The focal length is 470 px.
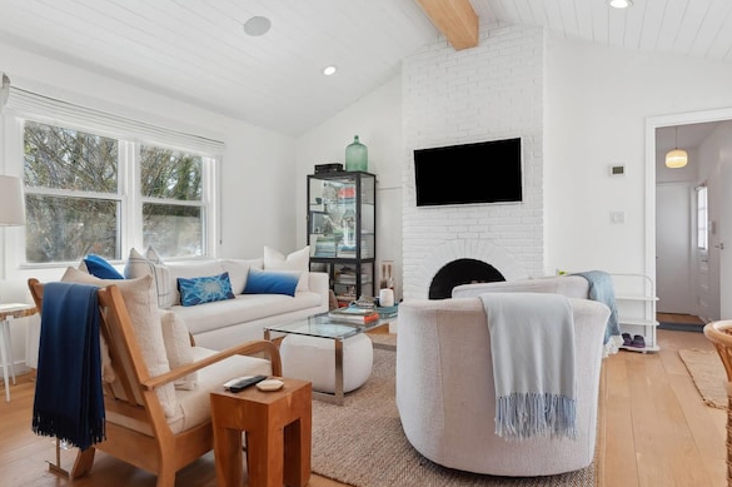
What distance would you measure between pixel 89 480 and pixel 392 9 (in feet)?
13.9

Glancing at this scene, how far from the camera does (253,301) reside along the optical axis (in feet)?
13.5

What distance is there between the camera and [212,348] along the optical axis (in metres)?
3.59

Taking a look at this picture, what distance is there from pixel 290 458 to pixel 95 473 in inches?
34.7

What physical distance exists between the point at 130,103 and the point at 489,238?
3607 millimetres

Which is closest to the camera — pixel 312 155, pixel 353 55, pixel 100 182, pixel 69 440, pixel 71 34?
pixel 69 440

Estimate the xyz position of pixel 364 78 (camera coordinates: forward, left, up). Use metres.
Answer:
(5.45, 0.02, 1.91)

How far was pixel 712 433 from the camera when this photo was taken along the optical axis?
2498 mm

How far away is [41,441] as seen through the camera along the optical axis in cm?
235

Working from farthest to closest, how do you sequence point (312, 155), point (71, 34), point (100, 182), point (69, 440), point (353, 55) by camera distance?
point (312, 155), point (353, 55), point (100, 182), point (71, 34), point (69, 440)

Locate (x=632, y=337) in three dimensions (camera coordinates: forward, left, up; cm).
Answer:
(450, -250, -88)

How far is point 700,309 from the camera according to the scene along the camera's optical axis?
6.32m

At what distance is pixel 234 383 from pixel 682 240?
688cm

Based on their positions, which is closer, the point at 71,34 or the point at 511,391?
the point at 511,391

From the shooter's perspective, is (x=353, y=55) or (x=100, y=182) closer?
(x=100, y=182)

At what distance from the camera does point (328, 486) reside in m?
1.95

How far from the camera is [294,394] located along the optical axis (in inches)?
72.9

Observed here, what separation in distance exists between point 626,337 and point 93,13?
5143 mm

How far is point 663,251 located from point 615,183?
2896 mm

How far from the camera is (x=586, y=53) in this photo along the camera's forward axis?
15.3 ft

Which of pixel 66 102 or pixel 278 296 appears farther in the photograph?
pixel 278 296

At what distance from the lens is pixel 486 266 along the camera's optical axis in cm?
487

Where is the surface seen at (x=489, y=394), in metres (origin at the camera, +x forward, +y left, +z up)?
(1.88, -0.49, -0.60)
